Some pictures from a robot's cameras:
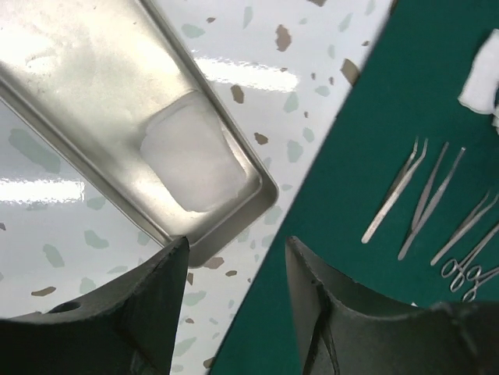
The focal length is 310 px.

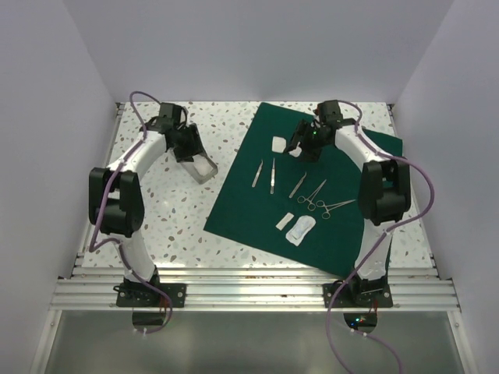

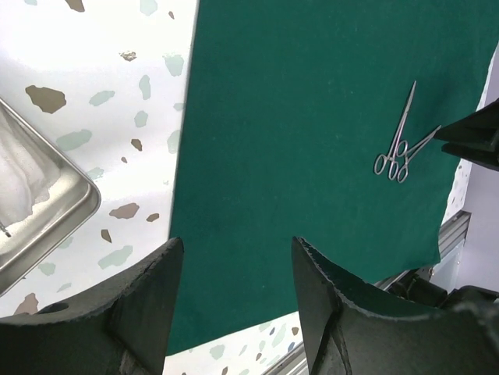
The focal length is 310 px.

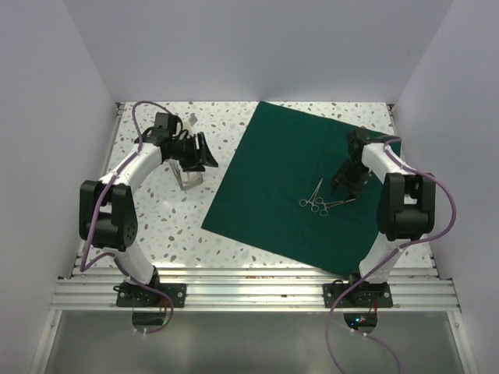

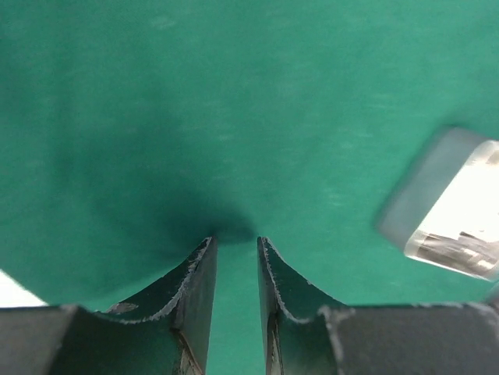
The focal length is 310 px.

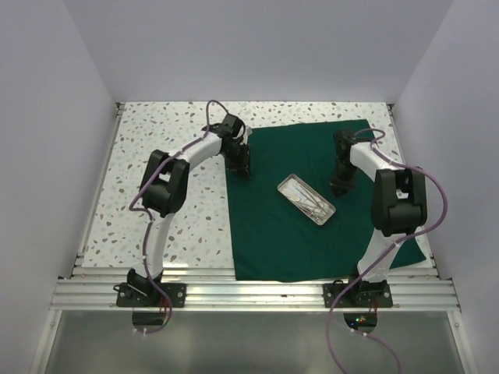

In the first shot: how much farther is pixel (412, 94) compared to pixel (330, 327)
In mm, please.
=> 203
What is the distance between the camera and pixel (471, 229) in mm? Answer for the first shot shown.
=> 390
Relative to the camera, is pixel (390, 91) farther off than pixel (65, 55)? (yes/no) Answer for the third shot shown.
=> Yes
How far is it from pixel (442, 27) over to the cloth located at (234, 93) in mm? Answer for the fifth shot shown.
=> 113
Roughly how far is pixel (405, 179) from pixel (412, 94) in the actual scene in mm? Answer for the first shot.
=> 81
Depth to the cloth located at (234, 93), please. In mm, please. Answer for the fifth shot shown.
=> 118
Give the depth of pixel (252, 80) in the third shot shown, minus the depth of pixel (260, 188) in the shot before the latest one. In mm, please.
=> 114
